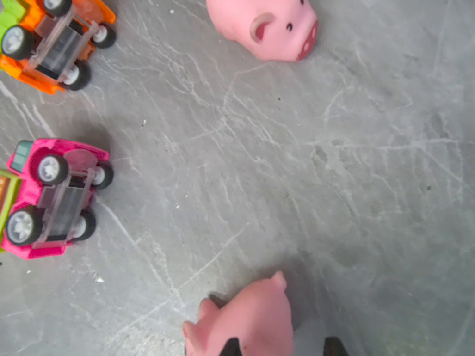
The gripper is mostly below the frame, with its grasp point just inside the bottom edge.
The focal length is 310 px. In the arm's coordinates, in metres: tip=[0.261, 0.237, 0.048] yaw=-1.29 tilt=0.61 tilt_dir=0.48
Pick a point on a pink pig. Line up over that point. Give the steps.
Pink pig: at (257, 320)
Going straight down, the gripper lands at: (287, 327)
Gap right in the image ≈ -0.010 m
Gap up in the image ≈ 0.004 m
Image right, in the arm's axes = (cos(yaw), sin(yaw)) = (cos(-1.29), sin(-1.29)) = (0.277, -0.961)
Image up, in the arm's axes = (-sin(yaw), cos(yaw)) = (0.961, 0.277)
Move = gap right × image right + gap up × image up = -0.010 × (0.277, -0.961) + 0.004 × (0.961, 0.277) = (0.001, 0.011) m
Goal = tip + move = (0.261, 0.237) + (0.001, 0.011) = (0.262, 0.248) m
Length of the move = √(0.001² + 0.011²) = 0.011 m
Already lined up (within 0.02 m)? 0.011 < 0.02, so yes
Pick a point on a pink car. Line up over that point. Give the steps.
Pink car: at (41, 198)
Going straight down, the gripper lands at: (287, 327)
Gap right in the image ≈ -0.092 m
Gap up in the image ≈ 0.046 m
Image right, in the arm's axes = (cos(yaw), sin(yaw)) = (cos(-1.29), sin(-1.29)) = (0.277, -0.961)
Image up, in the arm's axes = (-sin(yaw), cos(yaw)) = (0.961, 0.277)
Move = gap right × image right + gap up × image up = -0.092 × (0.277, -0.961) + 0.046 × (0.961, 0.277) = (0.019, 0.101) m
Goal = tip + move = (0.261, 0.237) + (0.019, 0.101) = (0.280, 0.338) m
Length of the move = √(0.019² + 0.101²) = 0.103 m
Already lined up (within 0.02 m)? 0.103 ≥ 0.02, so no
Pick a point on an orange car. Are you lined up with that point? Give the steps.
Orange car: at (46, 30)
Going straight down, the gripper lands at: (287, 327)
Gap right in the image ≈ -0.098 m
Gap up in the image ≈ 0.112 m
Image right, in the arm's axes = (cos(yaw), sin(yaw)) = (cos(-1.29), sin(-1.29)) = (0.277, -0.961)
Image up, in the arm's axes = (-sin(yaw), cos(yaw)) = (0.961, 0.277)
Move = gap right × image right + gap up × image up = -0.098 × (0.277, -0.961) + 0.112 × (0.961, 0.277) = (0.080, 0.125) m
Goal = tip + move = (0.261, 0.237) + (0.080, 0.125) = (0.341, 0.362) m
Length of the move = √(0.080² + 0.125²) = 0.148 m
Lined up (within 0.02 m)? 0.148 ≥ 0.02, so no
